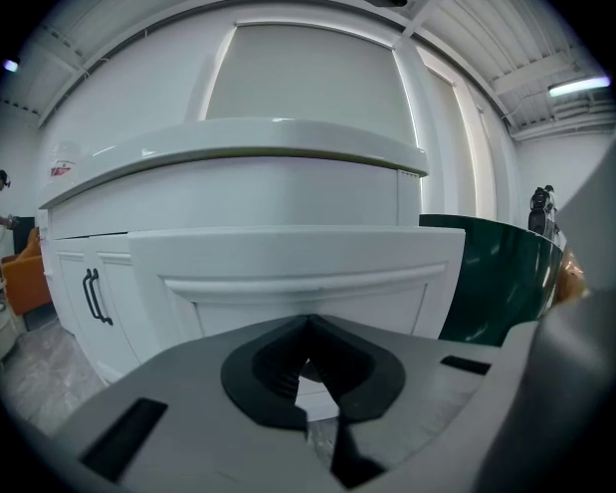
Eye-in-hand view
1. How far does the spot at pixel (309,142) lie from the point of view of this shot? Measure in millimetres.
169 millimetres.
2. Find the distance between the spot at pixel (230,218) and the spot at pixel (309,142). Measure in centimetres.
14.1 centimetres.
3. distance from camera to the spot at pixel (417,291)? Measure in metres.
0.123 metres.
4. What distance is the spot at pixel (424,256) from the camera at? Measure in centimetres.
11.3 centimetres.
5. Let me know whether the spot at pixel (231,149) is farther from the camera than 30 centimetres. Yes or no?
No.
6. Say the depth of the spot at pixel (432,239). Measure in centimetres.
11.0 centimetres.
